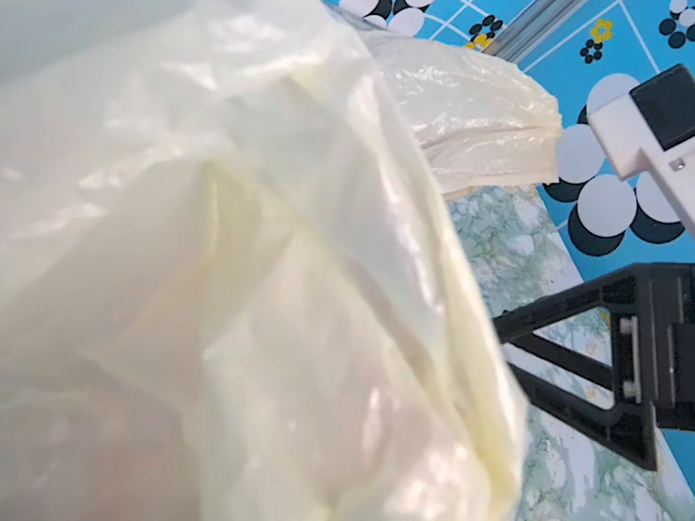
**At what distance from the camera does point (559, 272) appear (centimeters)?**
74.7 centimeters

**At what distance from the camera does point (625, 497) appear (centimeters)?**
60.4 centimeters

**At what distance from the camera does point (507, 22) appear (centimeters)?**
88.3 centimeters

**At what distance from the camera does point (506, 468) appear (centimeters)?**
7.2 centimeters

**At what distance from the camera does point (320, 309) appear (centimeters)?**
6.9 centimeters

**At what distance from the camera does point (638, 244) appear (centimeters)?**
79.4 centimeters

